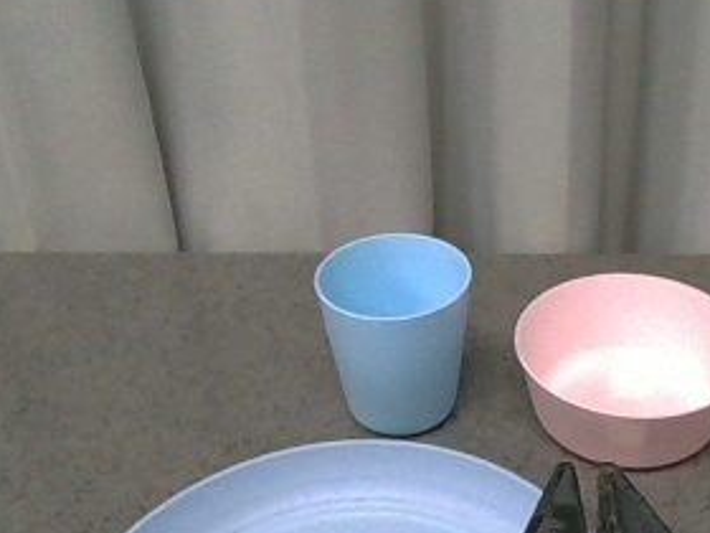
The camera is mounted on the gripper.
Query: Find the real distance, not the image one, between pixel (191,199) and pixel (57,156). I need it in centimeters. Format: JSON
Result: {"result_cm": 8.7}
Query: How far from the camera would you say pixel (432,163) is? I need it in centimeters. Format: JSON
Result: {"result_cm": 68.0}
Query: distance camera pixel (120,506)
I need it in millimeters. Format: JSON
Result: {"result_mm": 497}
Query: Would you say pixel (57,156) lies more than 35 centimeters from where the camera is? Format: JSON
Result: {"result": true}
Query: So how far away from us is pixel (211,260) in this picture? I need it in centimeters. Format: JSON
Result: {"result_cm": 68.2}
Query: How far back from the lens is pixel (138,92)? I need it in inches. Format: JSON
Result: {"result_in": 25.3}
